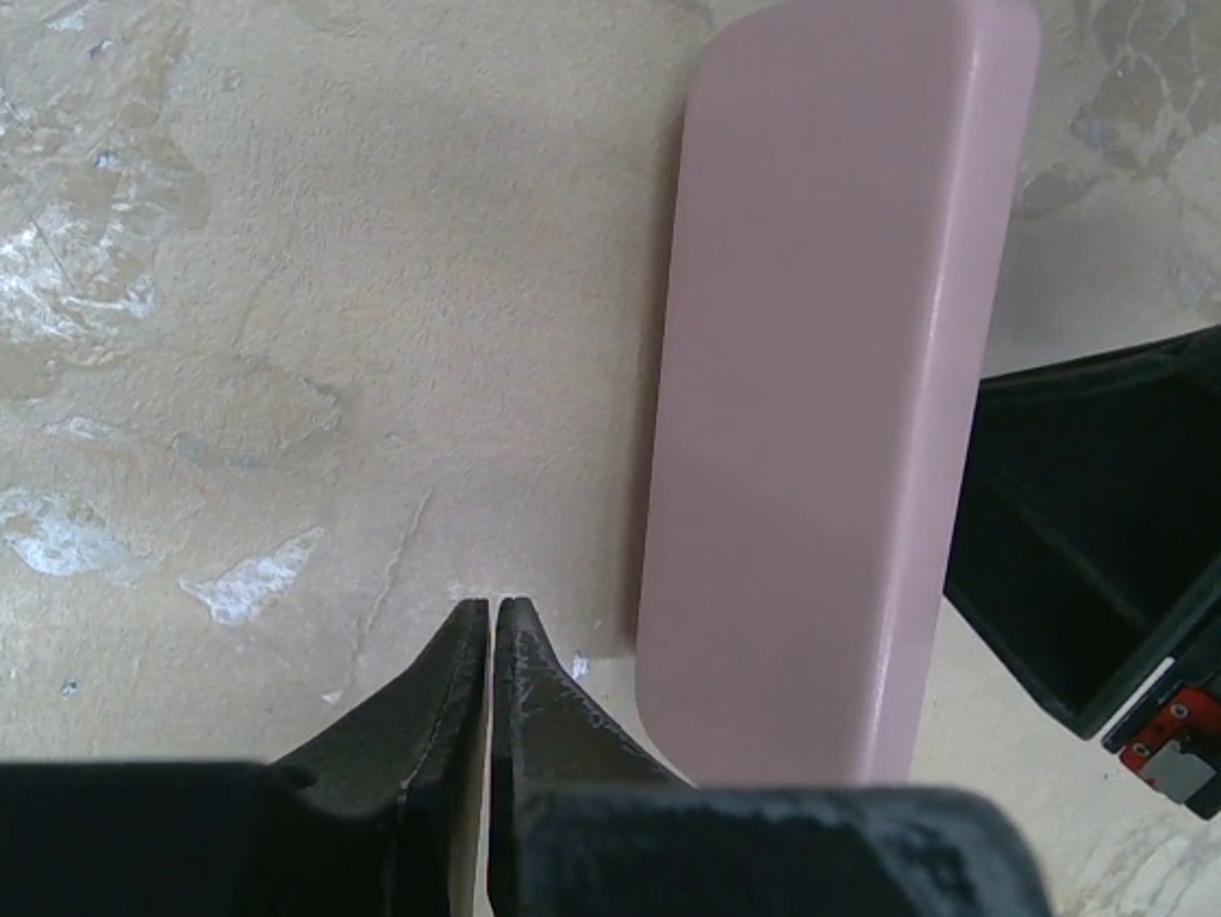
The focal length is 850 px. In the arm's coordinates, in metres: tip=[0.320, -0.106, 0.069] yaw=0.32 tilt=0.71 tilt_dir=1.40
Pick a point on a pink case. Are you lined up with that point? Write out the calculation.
Pink case: at (857, 118)
Going straight down, the gripper lands at: (416, 534)
Error right in the image ≈ 0.059 m
Error up in the image ≈ 0.084 m
Image right, in the arm's axes = (cos(yaw), sin(yaw)) = (cos(0.32), sin(0.32)) = (0.949, 0.315)
Image up, in the arm's axes = (-sin(yaw), cos(yaw)) = (-0.315, 0.949)
Move = error right · image right + error up · image up = 0.059 · (0.949, 0.315) + 0.084 · (-0.315, 0.949) = (0.030, 0.098) m
Target = tip + move = (0.320, -0.106) + (0.030, 0.098) = (0.350, -0.008) m
Distance to move = √(0.030² + 0.098²) = 0.102 m
Lined up (within 0.02 m)? 0.102 ≥ 0.02, so no
